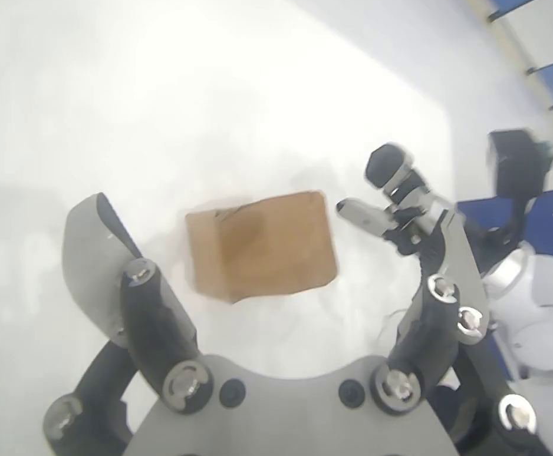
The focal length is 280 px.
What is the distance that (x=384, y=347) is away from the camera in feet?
1.48

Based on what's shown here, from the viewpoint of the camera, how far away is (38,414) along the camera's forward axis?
0.739ft

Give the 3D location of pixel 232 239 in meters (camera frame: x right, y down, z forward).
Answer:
(-0.035, 0.009, 0.235)

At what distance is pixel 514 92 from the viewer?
3.20 meters

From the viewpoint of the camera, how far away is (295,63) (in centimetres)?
38.0

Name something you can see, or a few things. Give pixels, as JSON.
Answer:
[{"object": "carton", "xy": [263, 246]}]

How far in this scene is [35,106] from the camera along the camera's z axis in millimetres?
227

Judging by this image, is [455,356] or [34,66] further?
[34,66]

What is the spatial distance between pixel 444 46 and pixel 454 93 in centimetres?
43.2

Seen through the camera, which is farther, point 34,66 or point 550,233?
point 550,233

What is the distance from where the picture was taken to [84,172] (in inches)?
9.69

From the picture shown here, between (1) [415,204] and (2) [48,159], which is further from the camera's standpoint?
(1) [415,204]

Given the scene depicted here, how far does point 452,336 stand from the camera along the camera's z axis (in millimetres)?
74

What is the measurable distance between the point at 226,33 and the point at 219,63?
4.4cm

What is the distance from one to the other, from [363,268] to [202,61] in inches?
14.03

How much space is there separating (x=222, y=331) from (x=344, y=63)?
43.4 centimetres

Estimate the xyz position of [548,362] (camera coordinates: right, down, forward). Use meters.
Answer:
(0.262, 0.132, 0.252)

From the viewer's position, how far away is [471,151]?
2.23 m
